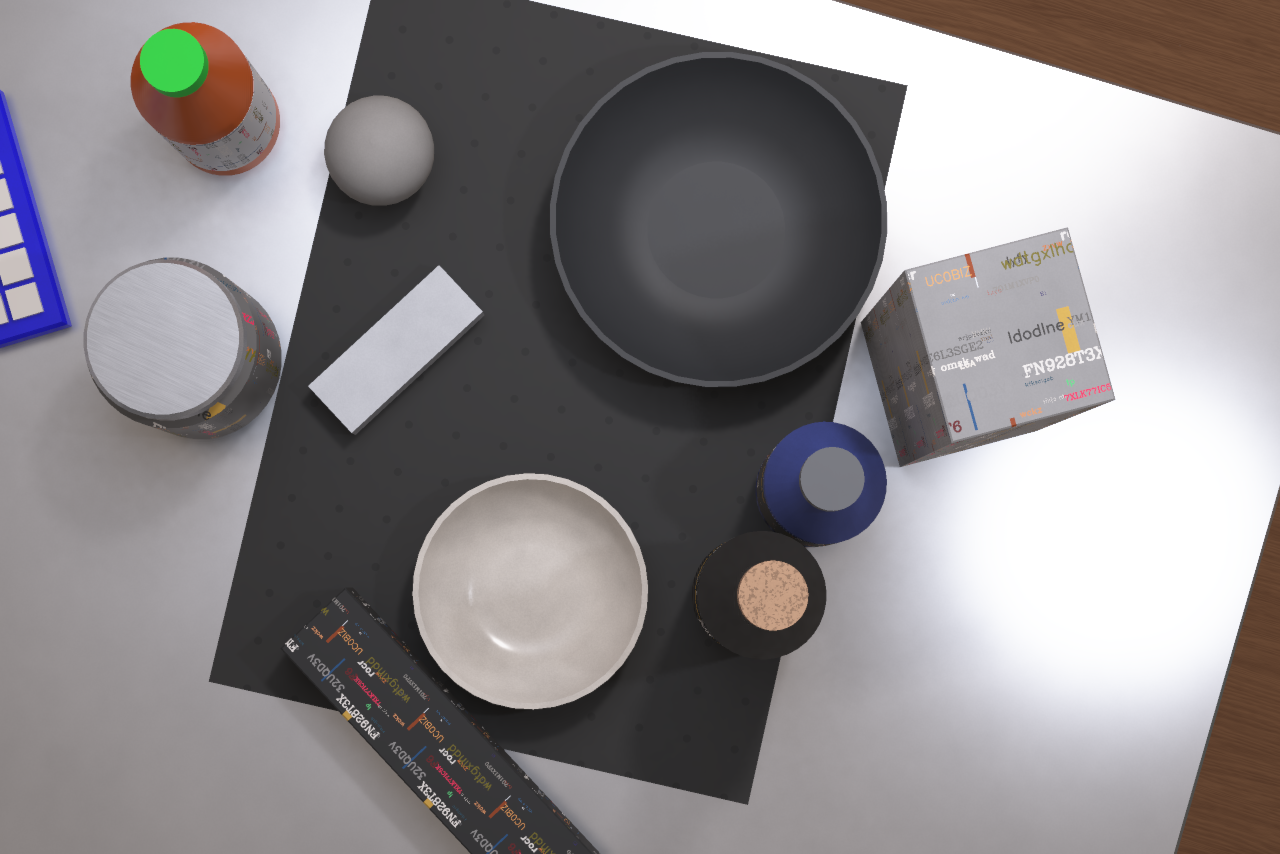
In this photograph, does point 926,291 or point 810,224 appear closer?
point 926,291

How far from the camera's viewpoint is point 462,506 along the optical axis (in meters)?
1.265

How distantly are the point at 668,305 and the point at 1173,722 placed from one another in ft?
1.122

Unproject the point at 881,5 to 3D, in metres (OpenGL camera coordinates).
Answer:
(0.208, 0.364, -2.131)

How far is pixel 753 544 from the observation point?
113.9 cm

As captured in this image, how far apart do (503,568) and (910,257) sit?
0.270 metres

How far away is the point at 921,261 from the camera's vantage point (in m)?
1.304

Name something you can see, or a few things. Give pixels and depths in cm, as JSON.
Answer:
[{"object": "ball", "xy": [379, 150], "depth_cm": 125.1}, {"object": "bottle", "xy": [205, 98], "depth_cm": 118.1}]

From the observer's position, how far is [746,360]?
1.275 m

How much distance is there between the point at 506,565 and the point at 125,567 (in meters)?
0.200

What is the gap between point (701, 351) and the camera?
4.205 feet

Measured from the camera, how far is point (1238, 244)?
51.38 inches

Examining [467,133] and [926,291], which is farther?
[467,133]

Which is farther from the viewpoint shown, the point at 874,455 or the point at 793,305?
the point at 793,305

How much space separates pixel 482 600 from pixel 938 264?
33.4cm

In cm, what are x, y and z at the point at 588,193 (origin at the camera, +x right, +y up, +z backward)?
(-2.7, 12.1, -128.4)

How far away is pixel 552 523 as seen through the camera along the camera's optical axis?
1287 millimetres

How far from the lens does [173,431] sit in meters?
1.229
